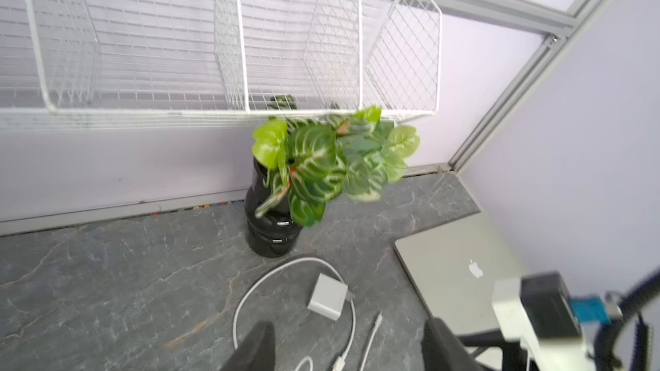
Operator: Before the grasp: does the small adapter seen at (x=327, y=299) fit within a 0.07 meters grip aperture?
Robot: Yes.
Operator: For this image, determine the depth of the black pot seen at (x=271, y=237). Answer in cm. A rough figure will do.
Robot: 43 centimeters.
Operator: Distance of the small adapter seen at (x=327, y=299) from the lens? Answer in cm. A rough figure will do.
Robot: 44 centimeters.
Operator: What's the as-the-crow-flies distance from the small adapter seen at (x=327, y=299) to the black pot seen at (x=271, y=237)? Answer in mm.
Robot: 126 millimeters.
